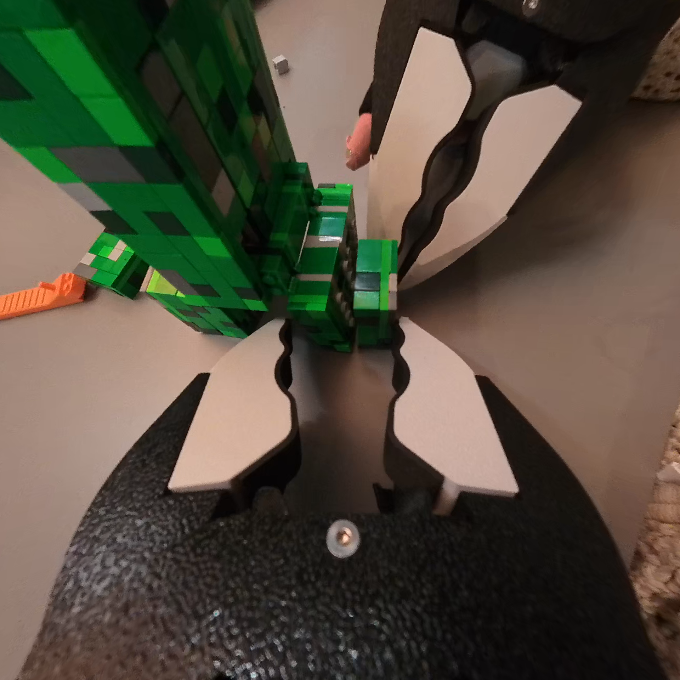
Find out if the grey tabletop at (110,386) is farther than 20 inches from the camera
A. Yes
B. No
B
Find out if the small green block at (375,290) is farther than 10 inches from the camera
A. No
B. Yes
A
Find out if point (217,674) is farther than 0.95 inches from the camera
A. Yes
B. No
A
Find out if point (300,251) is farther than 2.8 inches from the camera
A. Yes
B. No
A
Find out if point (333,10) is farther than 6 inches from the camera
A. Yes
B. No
A
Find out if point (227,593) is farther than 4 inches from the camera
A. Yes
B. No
B
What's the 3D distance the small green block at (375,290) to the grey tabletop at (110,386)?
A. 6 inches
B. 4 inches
A
